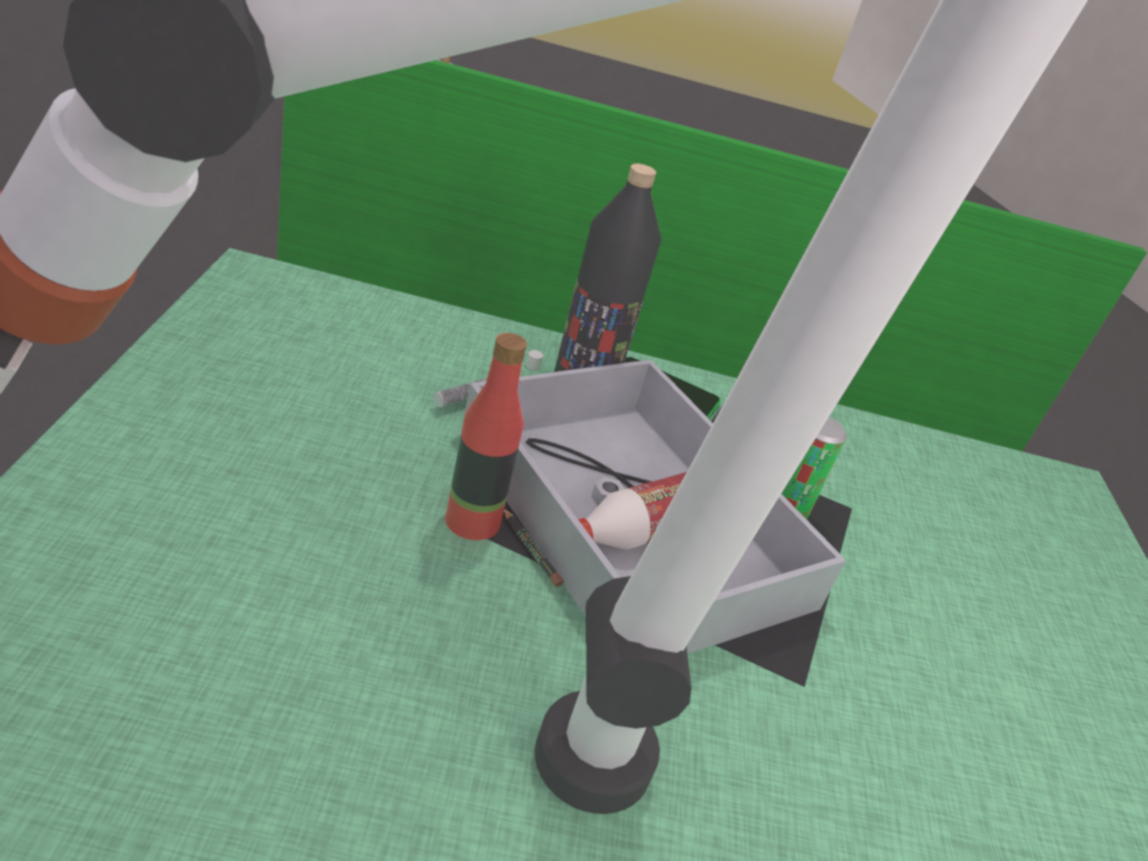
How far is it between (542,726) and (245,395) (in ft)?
1.83

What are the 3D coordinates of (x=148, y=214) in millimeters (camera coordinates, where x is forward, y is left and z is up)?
(467, 207, 105)

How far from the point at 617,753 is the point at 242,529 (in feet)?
1.44

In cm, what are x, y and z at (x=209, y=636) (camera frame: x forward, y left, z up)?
(84.5, 32.1, -18.2)

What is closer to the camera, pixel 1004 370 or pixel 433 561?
pixel 433 561

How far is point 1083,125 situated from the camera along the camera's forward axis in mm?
4247

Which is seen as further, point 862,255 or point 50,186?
point 862,255

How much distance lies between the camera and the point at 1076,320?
154.2 cm

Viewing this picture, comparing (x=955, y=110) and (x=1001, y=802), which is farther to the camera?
(x=1001, y=802)

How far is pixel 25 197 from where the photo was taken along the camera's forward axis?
0.46m

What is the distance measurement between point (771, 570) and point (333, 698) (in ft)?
1.65

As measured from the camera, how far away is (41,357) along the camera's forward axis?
2160 millimetres

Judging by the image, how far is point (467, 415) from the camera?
94.5 cm

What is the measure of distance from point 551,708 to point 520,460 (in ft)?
0.97

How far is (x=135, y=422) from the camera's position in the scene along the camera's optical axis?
1.04m

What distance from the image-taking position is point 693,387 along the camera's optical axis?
4.411ft

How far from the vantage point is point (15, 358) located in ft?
1.70
